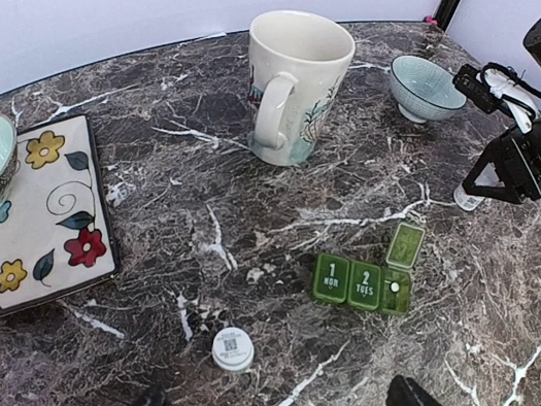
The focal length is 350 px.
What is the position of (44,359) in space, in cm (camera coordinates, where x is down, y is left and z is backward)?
(12.7, 18.6, -23.0)

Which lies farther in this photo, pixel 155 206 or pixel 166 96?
pixel 166 96

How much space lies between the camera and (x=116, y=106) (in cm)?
39.4

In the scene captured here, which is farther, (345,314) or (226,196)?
(226,196)

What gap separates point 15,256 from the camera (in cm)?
26.5

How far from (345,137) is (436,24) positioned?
52.9 cm

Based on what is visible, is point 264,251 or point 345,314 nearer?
point 345,314

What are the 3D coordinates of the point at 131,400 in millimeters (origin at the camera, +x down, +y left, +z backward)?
(150, 107, -227)

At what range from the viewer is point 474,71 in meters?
0.29

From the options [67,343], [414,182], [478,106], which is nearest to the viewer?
[67,343]

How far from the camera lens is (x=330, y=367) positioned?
263mm

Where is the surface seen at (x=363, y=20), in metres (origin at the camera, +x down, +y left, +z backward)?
(-0.374, -0.187, -0.640)

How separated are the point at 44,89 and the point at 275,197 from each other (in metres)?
0.35

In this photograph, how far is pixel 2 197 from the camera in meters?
0.27

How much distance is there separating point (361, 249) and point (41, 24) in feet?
1.65

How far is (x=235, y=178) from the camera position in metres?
0.35

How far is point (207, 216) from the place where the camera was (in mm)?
326

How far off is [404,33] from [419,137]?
1.024 ft

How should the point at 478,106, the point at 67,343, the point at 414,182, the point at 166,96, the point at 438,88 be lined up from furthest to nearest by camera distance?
the point at 438,88 → the point at 166,96 → the point at 414,182 → the point at 478,106 → the point at 67,343

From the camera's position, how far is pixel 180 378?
0.24 m

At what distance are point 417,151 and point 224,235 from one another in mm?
264

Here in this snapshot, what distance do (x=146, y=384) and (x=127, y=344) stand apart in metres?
0.04

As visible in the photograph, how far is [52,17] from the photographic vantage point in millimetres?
379
